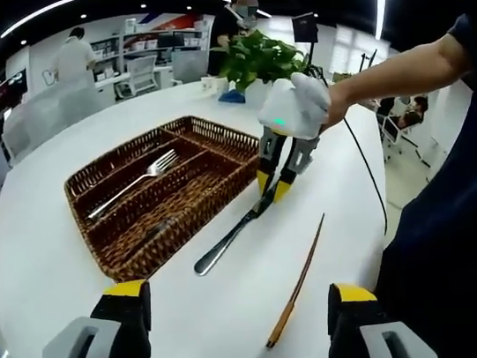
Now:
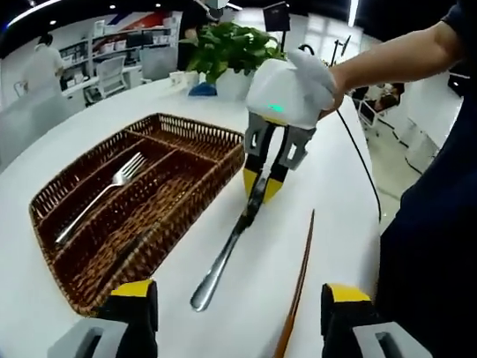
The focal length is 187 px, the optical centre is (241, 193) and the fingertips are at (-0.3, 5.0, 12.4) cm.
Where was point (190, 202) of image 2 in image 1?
[217, 195]
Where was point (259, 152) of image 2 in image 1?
[271, 156]
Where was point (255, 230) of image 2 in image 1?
[266, 224]
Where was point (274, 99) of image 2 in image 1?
[278, 113]
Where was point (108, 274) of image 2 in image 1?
[135, 249]
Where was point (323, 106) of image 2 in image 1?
[320, 121]
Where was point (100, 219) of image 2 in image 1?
[135, 201]
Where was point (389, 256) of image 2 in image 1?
[390, 259]
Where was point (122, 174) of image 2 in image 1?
[156, 166]
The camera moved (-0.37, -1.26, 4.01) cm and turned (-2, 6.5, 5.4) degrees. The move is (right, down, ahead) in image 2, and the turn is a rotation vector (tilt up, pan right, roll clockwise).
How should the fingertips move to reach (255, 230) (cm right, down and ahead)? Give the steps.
In image 1: (266, 224)
Lens distortion: small
With the camera's turn undone = (266, 224) rotated by (2, -6.5, -5.4) degrees = (247, 216)
Disparity in y = 216 - 230 = -14 px
Pixels from centre = 216 - 193 = 23 px
Depth = (focal length * move down - pixels from centre * move ahead) / disparity = (187 * (-1.26) - 23 * 4.01) / (-14) = (-235.62 - 92.23) / (-14) = -327.85 / (-14) = 23.4 cm
Right of the camera: about 1.8 cm
Down from the camera: about 4.8 cm
From the fingertips = (right, down, depth) - fingertips = (1.8, 4.8, 23.4) - (-0.3, 5.0, 12.4) = (2.1, -0.2, 11.0) cm
Between the fingers? no
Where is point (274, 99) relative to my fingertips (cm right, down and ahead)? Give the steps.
In image 1: (278, 113)
Lens distortion: too large to triangulate
Depth by eye: about 14.0 cm
Right of the camera: about 2.8 cm
Down from the camera: about -7.9 cm
From the fingertips = (right, down, depth) - fingertips = (2.8, -7.9, 14.0) - (-0.3, 5.0, 12.4) = (3.1, -12.9, 1.6) cm
Between the fingers? no
